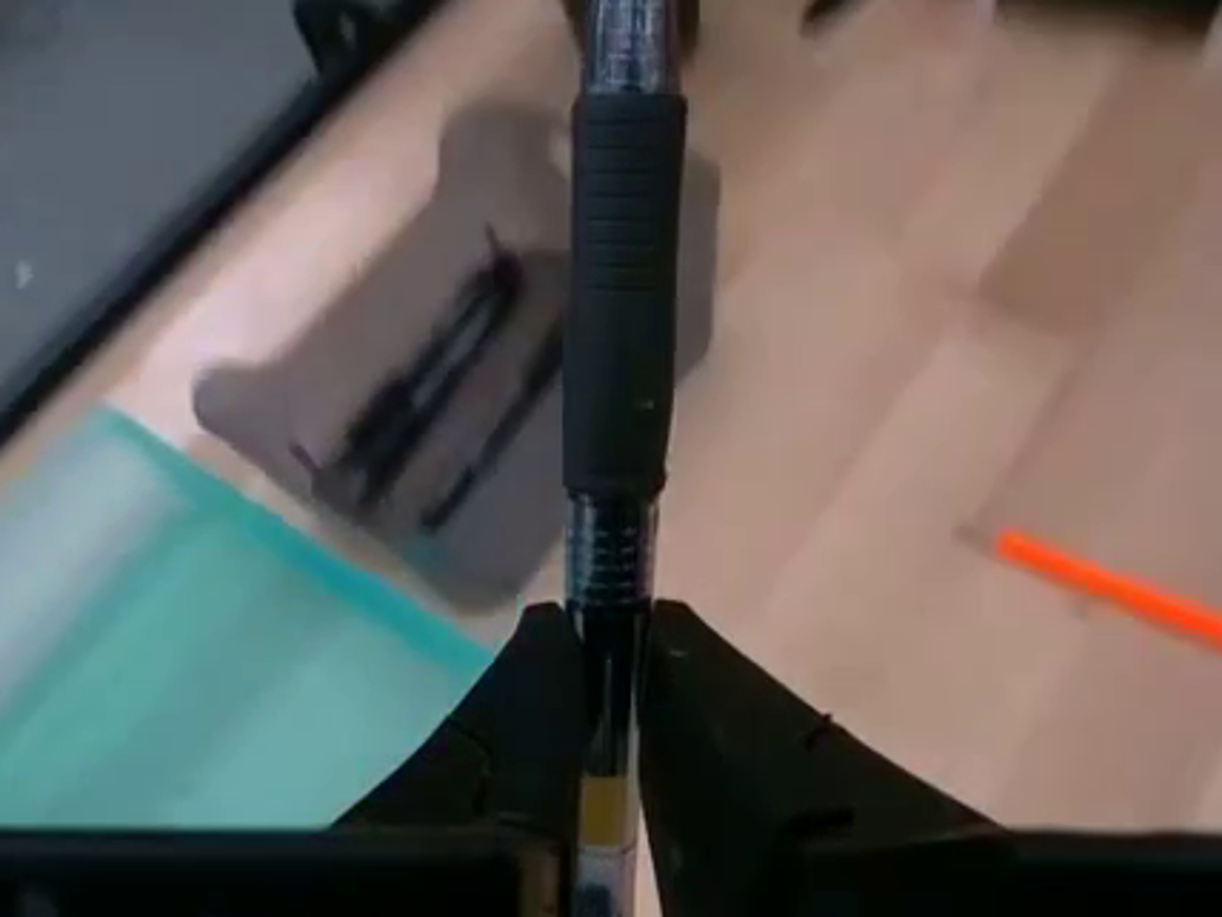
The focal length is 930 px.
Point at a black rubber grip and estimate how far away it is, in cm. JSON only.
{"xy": [629, 124], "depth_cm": 8.2}
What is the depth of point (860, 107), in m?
0.464
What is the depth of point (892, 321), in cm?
39.6
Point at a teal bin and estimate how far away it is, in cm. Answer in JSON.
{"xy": [141, 667], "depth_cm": 40.2}
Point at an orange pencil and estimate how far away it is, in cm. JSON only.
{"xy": [1023, 549], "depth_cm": 33.2}
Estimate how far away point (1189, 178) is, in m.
0.396
